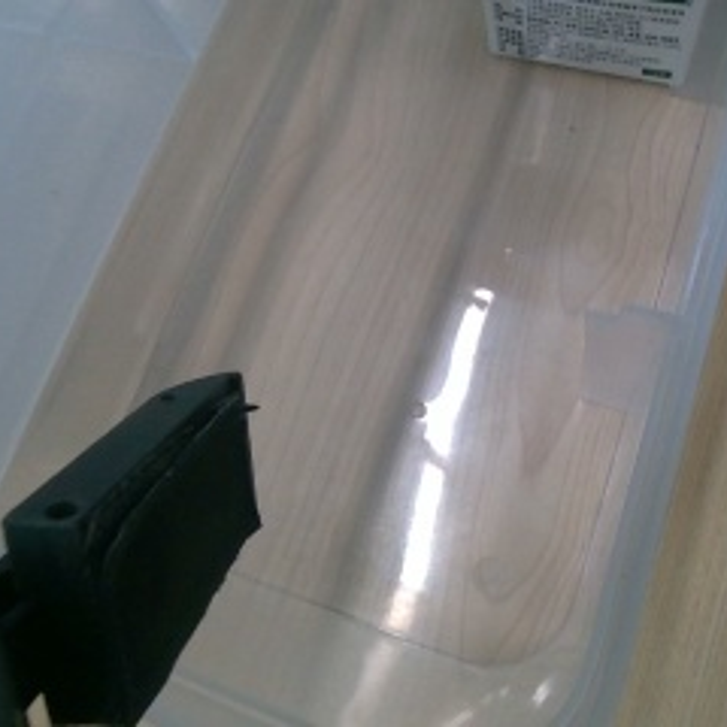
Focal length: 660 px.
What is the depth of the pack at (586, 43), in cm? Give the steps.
Actual size ≈ 7.5 cm
Edge pixels: (489, 43), (692, 43)
Apparent size = 692 − 489 = 203 px
Depth = focal length × actual size / apparent size = 660 × 7.5 / 203 = 24.4 cm
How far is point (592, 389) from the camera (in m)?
0.22
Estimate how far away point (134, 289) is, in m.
0.26
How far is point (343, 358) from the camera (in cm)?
24.0
